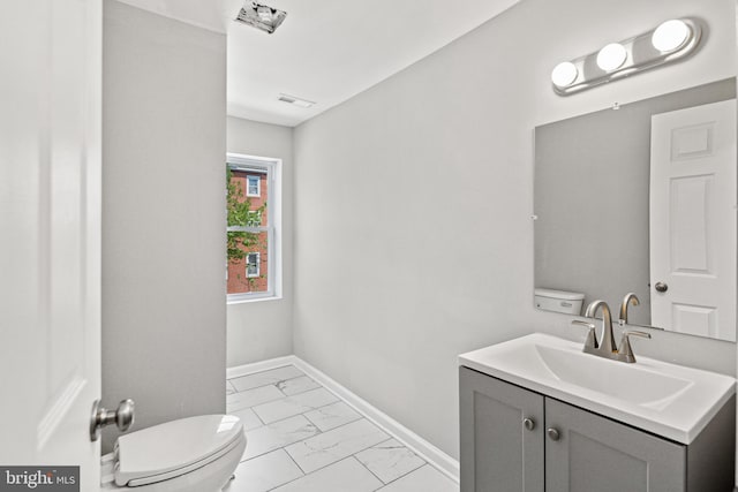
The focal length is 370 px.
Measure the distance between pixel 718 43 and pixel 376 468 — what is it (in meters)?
2.43

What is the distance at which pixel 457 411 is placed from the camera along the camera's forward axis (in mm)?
2047

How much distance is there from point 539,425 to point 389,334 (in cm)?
147

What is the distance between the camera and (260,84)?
277cm

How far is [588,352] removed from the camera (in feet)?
4.67

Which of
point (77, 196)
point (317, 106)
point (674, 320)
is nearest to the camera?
point (77, 196)

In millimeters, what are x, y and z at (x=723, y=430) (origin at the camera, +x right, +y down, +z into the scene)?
(1022, 532, 1065)

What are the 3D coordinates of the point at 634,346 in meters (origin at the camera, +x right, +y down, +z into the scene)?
(1.01, 0.38, 1.40)

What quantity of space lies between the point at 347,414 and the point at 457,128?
2.17 meters

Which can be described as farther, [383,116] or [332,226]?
[332,226]

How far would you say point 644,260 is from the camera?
1.37 meters

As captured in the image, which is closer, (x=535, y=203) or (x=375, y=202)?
(x=535, y=203)

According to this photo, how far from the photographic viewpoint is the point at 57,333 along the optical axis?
1.78 ft

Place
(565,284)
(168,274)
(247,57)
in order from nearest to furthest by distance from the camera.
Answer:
(565,284) < (168,274) < (247,57)

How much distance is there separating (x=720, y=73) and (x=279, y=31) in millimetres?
1947

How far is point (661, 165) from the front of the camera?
4.33ft

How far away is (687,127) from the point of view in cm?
126

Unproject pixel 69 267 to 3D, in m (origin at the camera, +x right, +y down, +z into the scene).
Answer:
(-0.49, 0.04, 0.61)

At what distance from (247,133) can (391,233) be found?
6.33ft

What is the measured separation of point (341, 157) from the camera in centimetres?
309

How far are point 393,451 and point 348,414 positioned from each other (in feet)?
1.87

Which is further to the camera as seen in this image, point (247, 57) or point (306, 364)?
point (306, 364)

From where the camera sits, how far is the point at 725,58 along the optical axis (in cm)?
118
